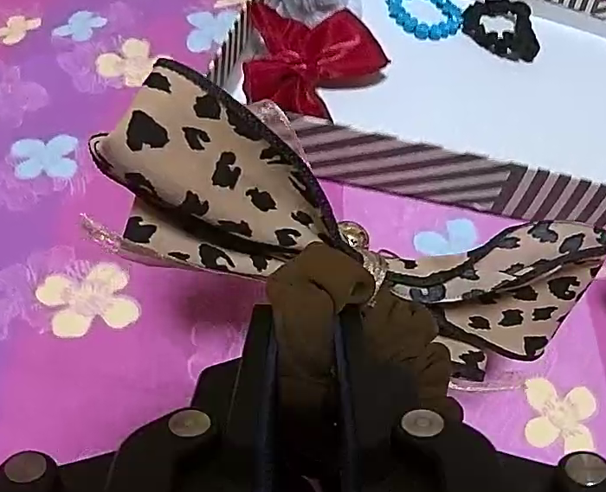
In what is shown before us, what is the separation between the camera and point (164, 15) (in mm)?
335

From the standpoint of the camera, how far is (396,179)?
243 mm

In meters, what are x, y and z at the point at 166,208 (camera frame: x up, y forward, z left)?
(0.009, 0.135, 0.035)

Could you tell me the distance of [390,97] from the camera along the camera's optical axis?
0.29 metres

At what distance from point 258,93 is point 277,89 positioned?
13 millimetres

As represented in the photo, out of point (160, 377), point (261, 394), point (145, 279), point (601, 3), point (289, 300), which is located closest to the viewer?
point (261, 394)

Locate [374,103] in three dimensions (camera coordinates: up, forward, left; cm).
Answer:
(8.0, 29.1, -4.0)

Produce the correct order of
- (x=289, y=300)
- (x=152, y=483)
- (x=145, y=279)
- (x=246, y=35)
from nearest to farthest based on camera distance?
(x=152, y=483)
(x=289, y=300)
(x=145, y=279)
(x=246, y=35)

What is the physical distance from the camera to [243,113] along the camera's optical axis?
0.432 feet

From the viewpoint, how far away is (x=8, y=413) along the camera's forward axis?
0.575 feet

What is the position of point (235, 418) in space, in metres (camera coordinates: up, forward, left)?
(-0.029, 0.086, 0.011)

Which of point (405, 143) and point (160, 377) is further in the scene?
point (405, 143)

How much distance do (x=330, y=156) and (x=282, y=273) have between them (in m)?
0.13

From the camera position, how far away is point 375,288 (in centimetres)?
13.0

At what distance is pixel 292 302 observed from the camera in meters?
0.12

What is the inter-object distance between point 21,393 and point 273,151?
0.458 ft

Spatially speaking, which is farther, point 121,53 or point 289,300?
point 121,53

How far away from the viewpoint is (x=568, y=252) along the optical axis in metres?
0.14

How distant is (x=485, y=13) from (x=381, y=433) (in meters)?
0.37

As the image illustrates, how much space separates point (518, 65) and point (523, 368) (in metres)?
0.22

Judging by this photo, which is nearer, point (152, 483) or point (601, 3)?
point (152, 483)

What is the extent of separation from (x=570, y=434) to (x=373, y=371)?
142mm

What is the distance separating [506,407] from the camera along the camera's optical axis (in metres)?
0.19
